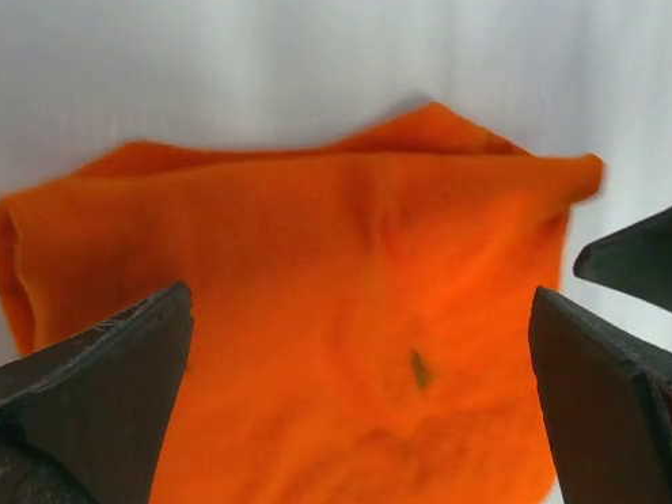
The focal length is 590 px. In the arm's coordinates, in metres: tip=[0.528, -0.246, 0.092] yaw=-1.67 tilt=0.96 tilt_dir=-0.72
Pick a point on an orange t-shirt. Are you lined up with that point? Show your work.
Orange t-shirt: pixel (321, 250)
Where the gripper would land if it went straight down: (250, 259)
Gap right in the picture ≈ 0.027 m
Gap up in the picture ≈ 0.001 m
Picture right, in the arm's axes = (cos(yaw), sin(yaw)) = (cos(-1.67), sin(-1.67)) = (-0.099, -0.995)
Picture up, in the arm's axes = (-sin(yaw), cos(yaw)) = (0.995, -0.099)
Move = gap right × picture right + gap up × picture up = 0.027 × (-0.099, -0.995) + 0.001 × (0.995, -0.099) = (-0.002, -0.027) m
Goal = tip + move = (0.528, -0.246) + (-0.002, -0.027) = (0.526, -0.273) m
Length of the move = √((-0.002)² + (-0.027)²) = 0.027 m
Lined up (within 0.02 m)? 0.027 ≥ 0.02, so no
